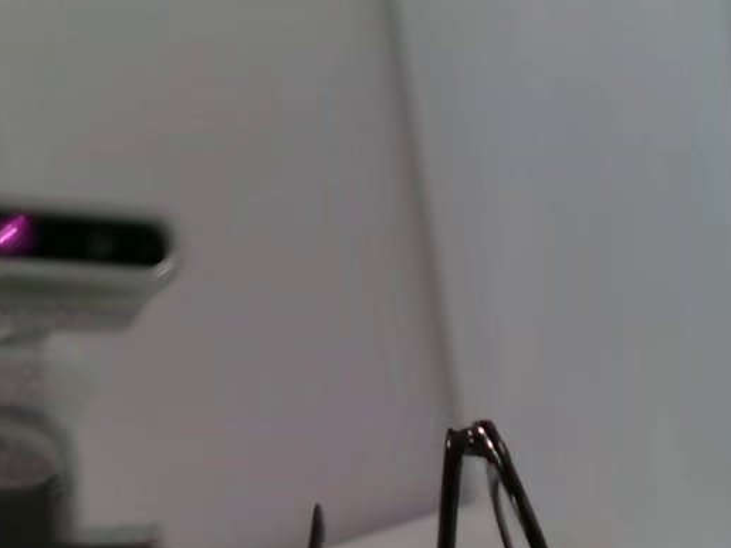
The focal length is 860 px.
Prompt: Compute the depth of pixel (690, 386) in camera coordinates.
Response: 56.8 cm

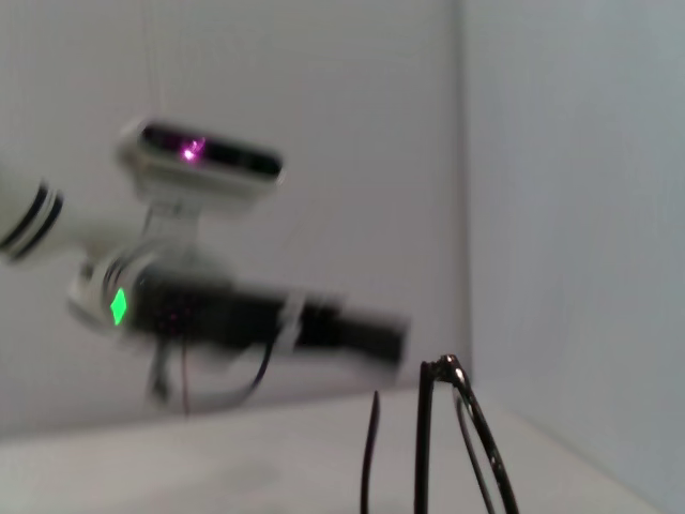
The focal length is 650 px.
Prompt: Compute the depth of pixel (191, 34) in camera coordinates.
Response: 70.4 cm

